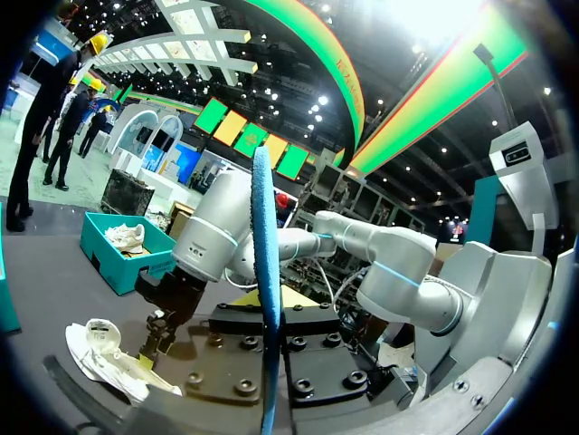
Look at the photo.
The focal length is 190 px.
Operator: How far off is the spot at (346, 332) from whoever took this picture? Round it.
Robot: 244 cm
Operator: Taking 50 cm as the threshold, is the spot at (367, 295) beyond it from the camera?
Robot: no
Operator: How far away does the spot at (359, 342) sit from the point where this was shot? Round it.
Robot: 221 cm
